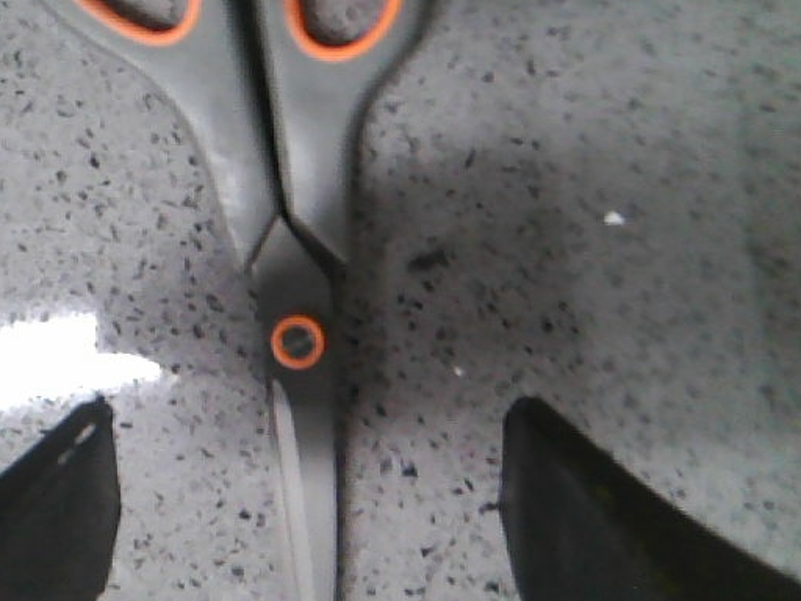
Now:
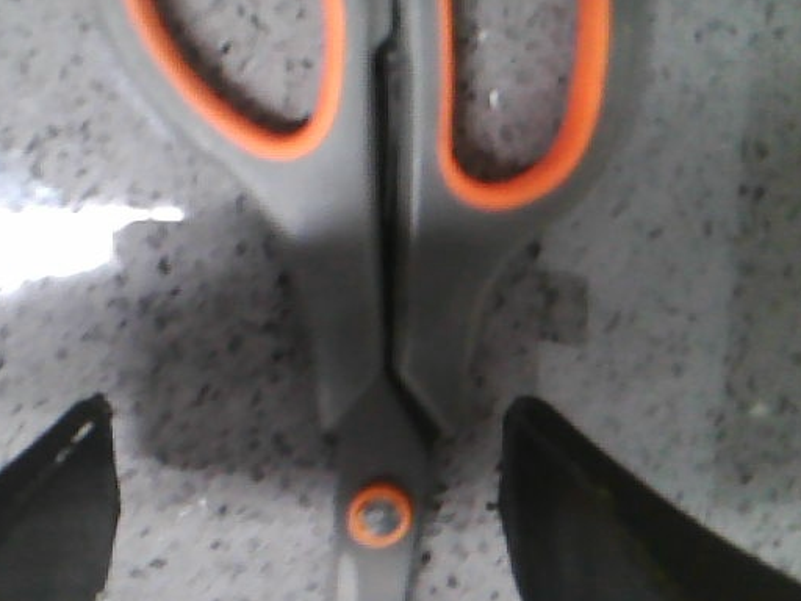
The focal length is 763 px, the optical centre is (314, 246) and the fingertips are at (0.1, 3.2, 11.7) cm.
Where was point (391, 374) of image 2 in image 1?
[287, 218]
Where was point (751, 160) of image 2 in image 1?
[552, 5]
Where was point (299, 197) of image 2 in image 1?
[185, 76]
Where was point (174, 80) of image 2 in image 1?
out of view
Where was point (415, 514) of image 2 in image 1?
[327, 339]
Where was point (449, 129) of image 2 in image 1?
[295, 0]
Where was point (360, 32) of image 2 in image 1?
out of view
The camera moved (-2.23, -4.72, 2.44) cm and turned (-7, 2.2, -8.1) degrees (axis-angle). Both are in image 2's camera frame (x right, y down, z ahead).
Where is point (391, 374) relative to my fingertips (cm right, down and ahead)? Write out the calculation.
Match in image 1: (287, 218)
Lens distortion: small
Without the rotation = (287, 218) rotated by (7, -2.2, 8.1) degrees = (268, 118)
Shift in y = 118 - 374 = -256 px
Pixels from centre = 118 - 246 = -128 px
Depth = (focal length * move down - pixels from centre * move ahead) / shift = (763 * (-4.72) - (-128) * 2.44) / (-256) = (-3601.36 - (-312.32)) / (-256) = -3289.04 / (-256) = 12.8 cm
Right of the camera = (x - centre x) * depth / focal length = (391 - 314) * 12.8 / 763 = 1.3 cm
Down from the camera = (y - centre y) * depth / focal length = (374 - 246) * 12.8 / 763 = 2.1 cm
Offset = (right, down, depth) - fingertips = (1.3, 2.1, 12.8) - (0.1, 3.2, 11.7) = (1.2, -1.1, 1.1) cm
Would the fingertips close on that exact spot? maybe
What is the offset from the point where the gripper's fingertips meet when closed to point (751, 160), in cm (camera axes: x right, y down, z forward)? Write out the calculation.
Match in image 1: (552, 5)
Lens distortion: small
Without the rotation = (552, 5) rotated by (7, -2.2, 8.1) degrees = (569, -62)
Shift in y = -62 - 160 = -222 px
Pixels from centre = -62 - 246 = -308 px
Depth = (focal length * move down - pixels from centre * move ahead) / shift = (763 * (-4.72) - (-308) * 2.44) / (-222) = (-3601.36 - (-751.52)) / (-222) = -2849.84 / (-222) = 12.8 cm
Right of the camera = (x - centre x) * depth / focal length = (751 - 314) * 12.8 / 763 = 7.3 cm
Down from the camera = (y - centre y) * depth / focal length = (160 - 246) * 12.8 / 763 = -1.4 cm
Offset = (right, down, depth) - fingertips = (7.3, -1.4, 12.8) - (0.1, 3.2, 11.7) = (7.2, -4.6, 1.1) cm
Would the fingertips close on that exact spot? no
